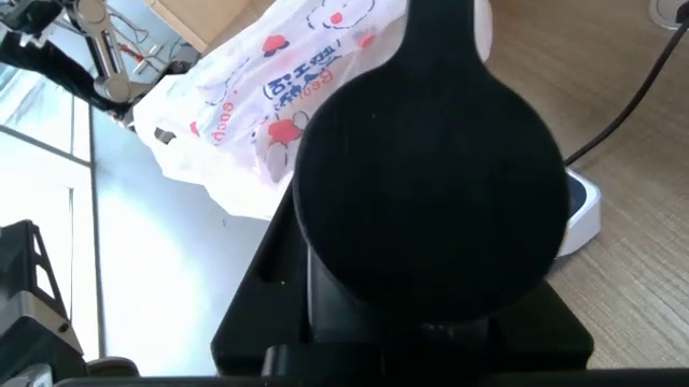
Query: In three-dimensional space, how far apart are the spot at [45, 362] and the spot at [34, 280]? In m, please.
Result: Roughly 0.150 m.
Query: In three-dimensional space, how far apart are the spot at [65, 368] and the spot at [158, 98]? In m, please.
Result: Roughly 0.392 m.
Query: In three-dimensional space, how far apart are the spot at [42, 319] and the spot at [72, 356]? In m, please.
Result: Roughly 0.068 m.
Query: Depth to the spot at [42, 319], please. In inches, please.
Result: Maybe 18.8 in.
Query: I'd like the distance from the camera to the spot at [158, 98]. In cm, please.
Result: 30.5 cm.
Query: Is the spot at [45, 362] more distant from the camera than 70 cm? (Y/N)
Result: N
